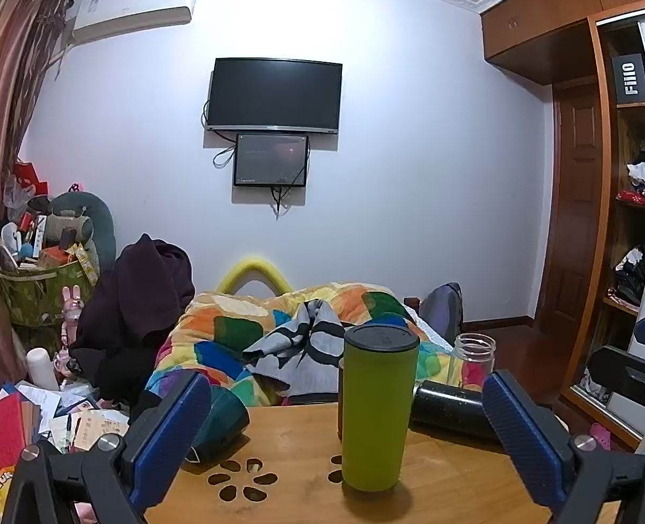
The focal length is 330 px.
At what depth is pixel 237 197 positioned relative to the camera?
1.802 m

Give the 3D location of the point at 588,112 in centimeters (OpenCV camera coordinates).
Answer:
(188.7, -113.8, 159.5)

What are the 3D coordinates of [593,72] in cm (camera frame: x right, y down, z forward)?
(184.0, -138.4, 139.8)

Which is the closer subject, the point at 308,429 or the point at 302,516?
the point at 302,516

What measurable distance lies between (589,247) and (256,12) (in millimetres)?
2697

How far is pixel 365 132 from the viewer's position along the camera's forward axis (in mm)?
1844

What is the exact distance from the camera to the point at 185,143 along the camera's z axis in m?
1.680

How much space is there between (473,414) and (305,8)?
86.82 inches

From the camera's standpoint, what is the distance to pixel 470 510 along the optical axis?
0.236 meters

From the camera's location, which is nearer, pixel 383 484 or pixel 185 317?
pixel 383 484

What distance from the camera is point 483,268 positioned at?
85.88 inches

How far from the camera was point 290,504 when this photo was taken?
26.5cm

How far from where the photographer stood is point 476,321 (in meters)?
2.272

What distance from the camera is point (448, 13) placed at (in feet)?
5.706

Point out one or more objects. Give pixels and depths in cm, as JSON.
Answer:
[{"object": "tall green cup", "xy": [377, 409], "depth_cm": 25.1}]

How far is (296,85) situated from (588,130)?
80.32 inches

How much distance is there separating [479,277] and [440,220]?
553 mm

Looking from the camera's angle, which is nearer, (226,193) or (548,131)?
(226,193)
